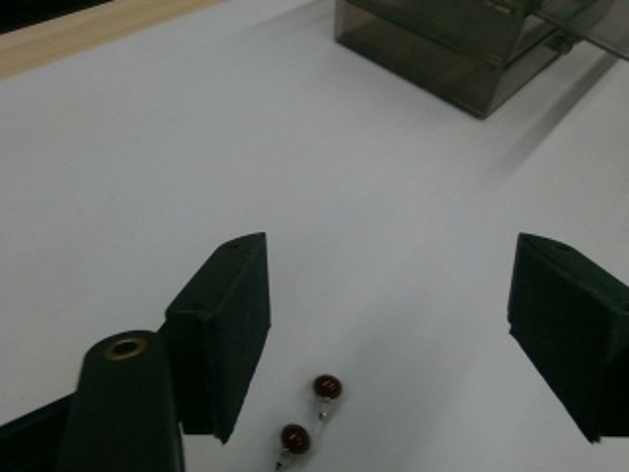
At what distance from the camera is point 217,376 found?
0.073 metres

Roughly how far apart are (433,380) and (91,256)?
0.537 feet

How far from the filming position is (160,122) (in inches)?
10.36

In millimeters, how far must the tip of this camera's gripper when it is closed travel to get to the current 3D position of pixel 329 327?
83

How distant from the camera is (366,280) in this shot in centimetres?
20.1

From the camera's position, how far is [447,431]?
16.1cm

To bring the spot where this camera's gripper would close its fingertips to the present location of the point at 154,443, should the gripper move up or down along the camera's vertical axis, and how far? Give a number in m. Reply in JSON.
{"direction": "down", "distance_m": 0.017}

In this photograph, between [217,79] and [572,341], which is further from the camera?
[217,79]

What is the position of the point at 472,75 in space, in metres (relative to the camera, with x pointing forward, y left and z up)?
(0.257, -0.099, 0.100)

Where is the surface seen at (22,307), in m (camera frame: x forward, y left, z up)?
(0.191, 0.122, -0.030)

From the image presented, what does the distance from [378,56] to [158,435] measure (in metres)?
0.299

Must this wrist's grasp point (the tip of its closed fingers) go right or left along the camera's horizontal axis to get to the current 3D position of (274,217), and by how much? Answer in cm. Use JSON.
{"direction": "left", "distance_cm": 4.0}

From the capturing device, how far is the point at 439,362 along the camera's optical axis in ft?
0.583

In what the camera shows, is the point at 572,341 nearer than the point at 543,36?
Yes

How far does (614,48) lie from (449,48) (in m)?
0.092

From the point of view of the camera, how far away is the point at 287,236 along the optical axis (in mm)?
215

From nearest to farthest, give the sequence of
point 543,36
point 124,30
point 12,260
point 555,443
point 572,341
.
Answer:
point 572,341
point 555,443
point 12,260
point 543,36
point 124,30

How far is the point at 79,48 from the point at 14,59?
38mm

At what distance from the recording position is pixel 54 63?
295mm

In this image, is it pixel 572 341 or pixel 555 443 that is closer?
pixel 572 341

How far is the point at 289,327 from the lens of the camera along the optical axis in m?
0.187

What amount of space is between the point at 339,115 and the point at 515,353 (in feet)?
0.574

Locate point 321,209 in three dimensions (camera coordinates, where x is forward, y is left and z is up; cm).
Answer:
(22.6, -0.4, 1.4)

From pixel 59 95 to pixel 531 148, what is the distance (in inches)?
11.66

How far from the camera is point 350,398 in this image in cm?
16.9

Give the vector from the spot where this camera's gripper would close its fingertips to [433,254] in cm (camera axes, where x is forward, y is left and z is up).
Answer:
(9.8, -4.0, -0.2)

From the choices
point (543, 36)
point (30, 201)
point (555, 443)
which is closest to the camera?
point (555, 443)
